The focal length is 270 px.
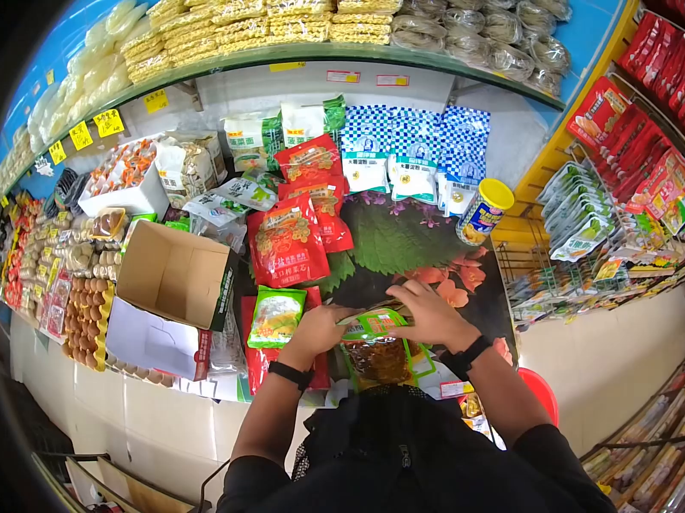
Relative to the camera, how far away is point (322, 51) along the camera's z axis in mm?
364

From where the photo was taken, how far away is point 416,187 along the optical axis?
0.779 m

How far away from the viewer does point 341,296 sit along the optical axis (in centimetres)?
63.6

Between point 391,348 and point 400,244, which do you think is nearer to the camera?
point 391,348

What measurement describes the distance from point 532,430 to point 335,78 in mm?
929

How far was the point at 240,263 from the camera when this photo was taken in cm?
69.0

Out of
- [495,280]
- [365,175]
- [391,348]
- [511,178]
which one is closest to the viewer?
[391,348]

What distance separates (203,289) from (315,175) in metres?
0.449

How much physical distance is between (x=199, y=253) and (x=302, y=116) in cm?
47.8

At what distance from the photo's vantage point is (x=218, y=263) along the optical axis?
1.932 feet

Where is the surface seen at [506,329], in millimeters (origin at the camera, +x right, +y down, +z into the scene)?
(435, 202, 591)

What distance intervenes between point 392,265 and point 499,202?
0.325 m

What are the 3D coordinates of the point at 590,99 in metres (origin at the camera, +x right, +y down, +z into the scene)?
(0.475, -0.327, 0.271)

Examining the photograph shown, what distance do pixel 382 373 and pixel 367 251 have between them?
32.0cm

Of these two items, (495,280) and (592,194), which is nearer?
(592,194)

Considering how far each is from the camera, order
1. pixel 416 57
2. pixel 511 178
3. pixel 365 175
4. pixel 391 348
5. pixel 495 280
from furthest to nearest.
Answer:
pixel 365 175 > pixel 495 280 > pixel 511 178 > pixel 391 348 > pixel 416 57

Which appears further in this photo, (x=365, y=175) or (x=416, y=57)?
(x=365, y=175)

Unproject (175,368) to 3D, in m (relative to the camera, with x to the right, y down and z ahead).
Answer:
(-0.425, 0.268, 0.512)

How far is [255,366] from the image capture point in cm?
51.9

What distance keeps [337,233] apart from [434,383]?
1.470 feet

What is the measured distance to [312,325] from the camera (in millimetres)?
457

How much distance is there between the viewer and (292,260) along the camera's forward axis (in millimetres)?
627

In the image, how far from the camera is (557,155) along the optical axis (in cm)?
45.0
